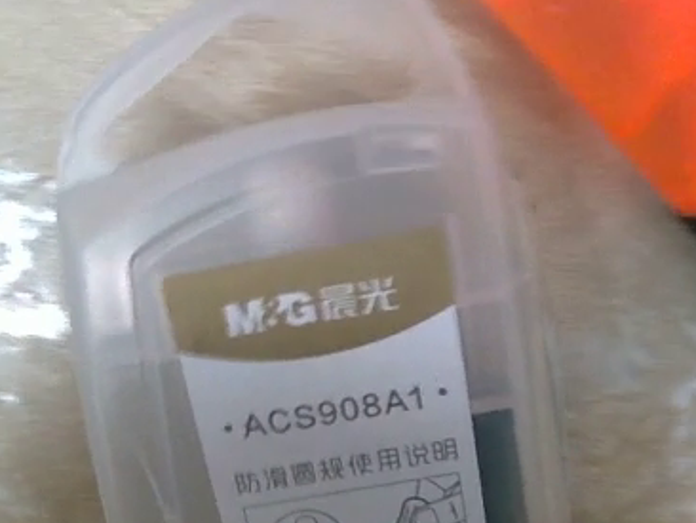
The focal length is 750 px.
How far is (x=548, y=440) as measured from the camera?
0.07 meters

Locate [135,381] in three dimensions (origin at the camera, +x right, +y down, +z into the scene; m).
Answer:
(-0.019, 0.011, 0.068)

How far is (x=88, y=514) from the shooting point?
0.289ft

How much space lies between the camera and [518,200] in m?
0.08

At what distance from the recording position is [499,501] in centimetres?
6.8

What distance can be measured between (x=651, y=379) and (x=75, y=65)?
0.233 ft

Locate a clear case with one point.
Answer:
[328,449]

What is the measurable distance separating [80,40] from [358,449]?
0.05 meters

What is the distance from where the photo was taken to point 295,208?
0.06m

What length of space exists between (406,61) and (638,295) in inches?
1.40

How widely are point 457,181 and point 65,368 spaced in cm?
5.0

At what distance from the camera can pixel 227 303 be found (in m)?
0.06

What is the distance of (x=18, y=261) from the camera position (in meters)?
0.08

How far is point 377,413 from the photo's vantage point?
0.07 m

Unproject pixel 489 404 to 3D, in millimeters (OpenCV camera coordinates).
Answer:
(13, 13, 67)
